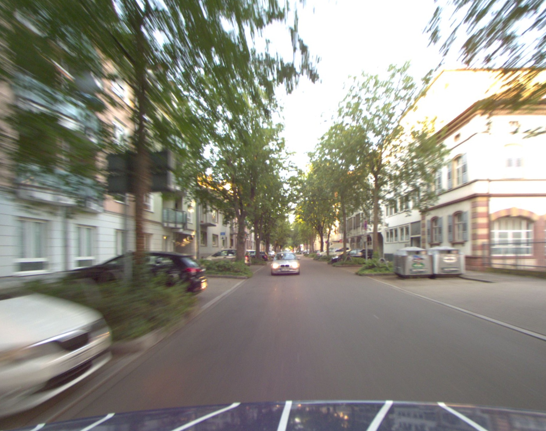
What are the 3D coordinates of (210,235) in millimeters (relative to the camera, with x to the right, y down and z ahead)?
(-7097, 2504, 34536)

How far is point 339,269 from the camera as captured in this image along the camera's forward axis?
23.5 metres

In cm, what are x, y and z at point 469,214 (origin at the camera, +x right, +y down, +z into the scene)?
(1187, 0, 1739)

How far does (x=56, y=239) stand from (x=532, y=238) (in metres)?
24.0

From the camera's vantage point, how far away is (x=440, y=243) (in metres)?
20.5

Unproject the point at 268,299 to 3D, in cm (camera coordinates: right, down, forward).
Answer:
(-13, 283, 962)

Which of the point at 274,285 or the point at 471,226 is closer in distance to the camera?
the point at 274,285

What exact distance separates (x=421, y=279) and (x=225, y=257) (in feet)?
44.7

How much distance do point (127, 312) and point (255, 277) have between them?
13.0 m

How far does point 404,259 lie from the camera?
14.0 m

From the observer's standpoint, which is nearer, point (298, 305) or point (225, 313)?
point (225, 313)

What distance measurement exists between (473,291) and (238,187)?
1271 cm

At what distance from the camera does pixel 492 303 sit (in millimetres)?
8075

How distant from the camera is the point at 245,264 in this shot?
60.2ft

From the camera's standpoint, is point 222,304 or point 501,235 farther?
point 501,235

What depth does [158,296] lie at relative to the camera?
597 cm

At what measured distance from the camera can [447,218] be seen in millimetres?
20009

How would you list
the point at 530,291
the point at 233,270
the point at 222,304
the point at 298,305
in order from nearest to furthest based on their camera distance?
the point at 298,305 < the point at 222,304 < the point at 530,291 < the point at 233,270

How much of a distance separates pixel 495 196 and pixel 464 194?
1820 mm

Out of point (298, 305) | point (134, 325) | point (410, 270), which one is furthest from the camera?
point (410, 270)

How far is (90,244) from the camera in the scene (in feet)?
46.6

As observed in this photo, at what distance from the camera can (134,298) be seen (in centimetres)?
584

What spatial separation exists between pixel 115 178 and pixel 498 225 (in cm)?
1940
